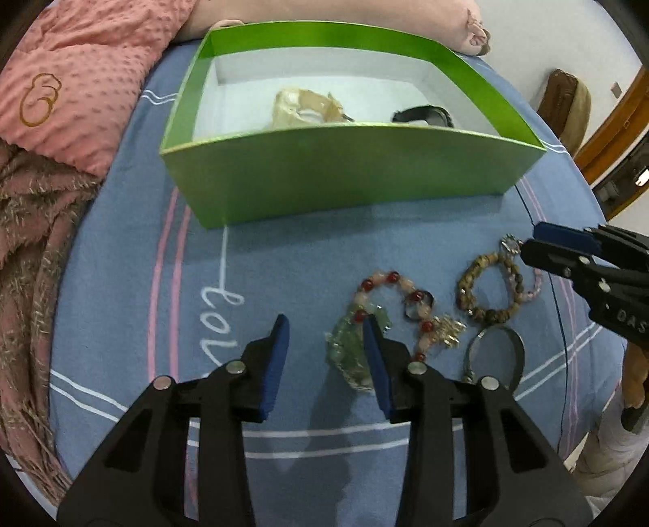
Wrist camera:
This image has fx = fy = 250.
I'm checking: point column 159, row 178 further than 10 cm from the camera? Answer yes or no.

yes

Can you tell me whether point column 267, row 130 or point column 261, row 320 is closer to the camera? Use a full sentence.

Comparing point column 267, row 130 with point column 261, row 320, the nearer to the camera is point column 267, row 130.

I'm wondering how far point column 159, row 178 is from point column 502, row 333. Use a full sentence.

Point column 502, row 333 and point column 159, row 178 are 29.3 cm apart.

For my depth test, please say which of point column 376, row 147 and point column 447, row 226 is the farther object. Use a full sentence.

Of point column 376, row 147 and point column 447, row 226, the one farther from the camera is point column 447, row 226.

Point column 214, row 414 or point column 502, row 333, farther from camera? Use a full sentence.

Of point column 214, row 414 and point column 502, row 333, the camera is farther from point column 502, row 333.

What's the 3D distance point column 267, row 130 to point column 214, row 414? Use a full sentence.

The direct distance between point column 267, row 130 and point column 214, row 414 works out to 10.5 cm.

